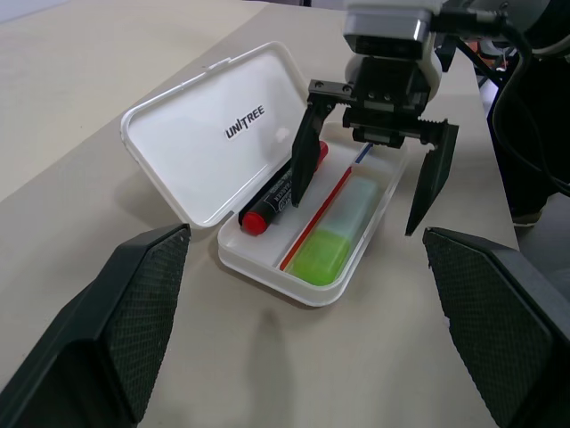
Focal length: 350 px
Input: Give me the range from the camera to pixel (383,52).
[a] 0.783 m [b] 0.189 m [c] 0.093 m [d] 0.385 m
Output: b
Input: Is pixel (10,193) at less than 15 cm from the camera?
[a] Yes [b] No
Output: b
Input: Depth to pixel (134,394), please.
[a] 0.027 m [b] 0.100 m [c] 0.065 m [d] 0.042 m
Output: c
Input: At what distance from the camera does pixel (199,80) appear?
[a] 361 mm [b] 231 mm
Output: b
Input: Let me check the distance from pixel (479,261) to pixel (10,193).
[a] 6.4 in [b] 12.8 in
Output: b
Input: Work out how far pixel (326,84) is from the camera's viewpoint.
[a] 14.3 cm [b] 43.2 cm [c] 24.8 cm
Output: c
